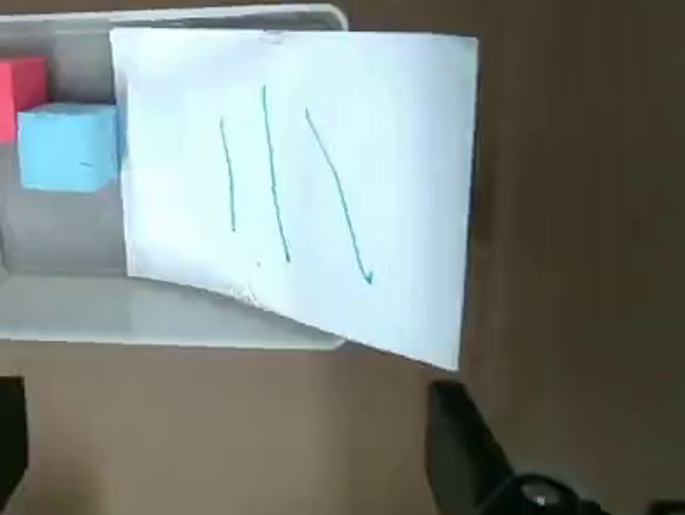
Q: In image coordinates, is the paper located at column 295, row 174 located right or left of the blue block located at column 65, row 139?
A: right
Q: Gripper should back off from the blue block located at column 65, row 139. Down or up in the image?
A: down
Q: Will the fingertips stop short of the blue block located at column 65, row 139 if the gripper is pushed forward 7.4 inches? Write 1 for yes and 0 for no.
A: 1
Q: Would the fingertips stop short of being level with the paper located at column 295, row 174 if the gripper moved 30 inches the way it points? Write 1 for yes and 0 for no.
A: 0
